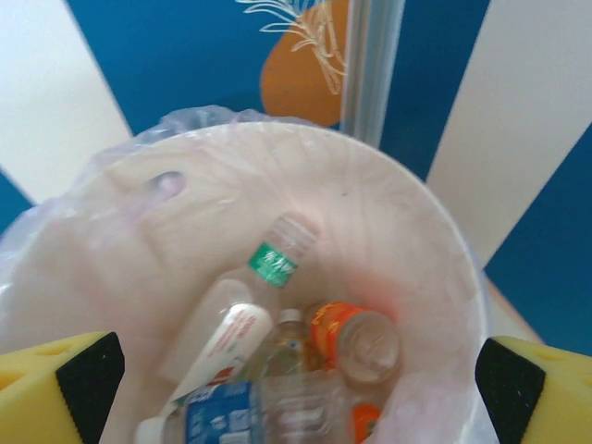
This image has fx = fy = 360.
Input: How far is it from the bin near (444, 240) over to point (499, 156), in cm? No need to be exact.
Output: 14
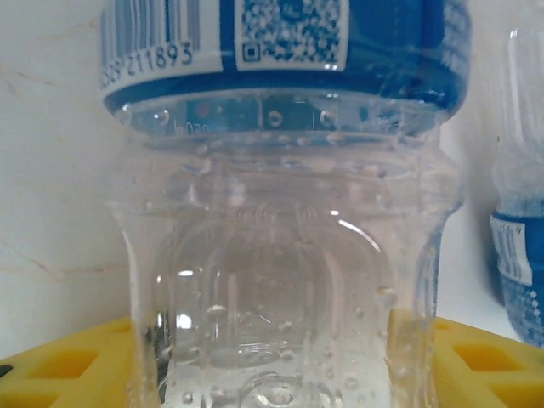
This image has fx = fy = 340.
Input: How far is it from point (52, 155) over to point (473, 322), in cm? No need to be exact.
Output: 15
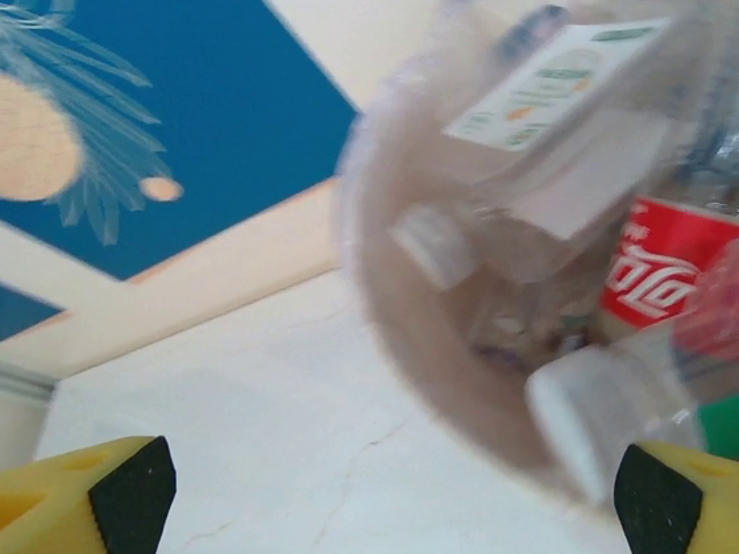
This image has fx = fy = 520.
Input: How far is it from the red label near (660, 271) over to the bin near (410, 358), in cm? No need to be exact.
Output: 9
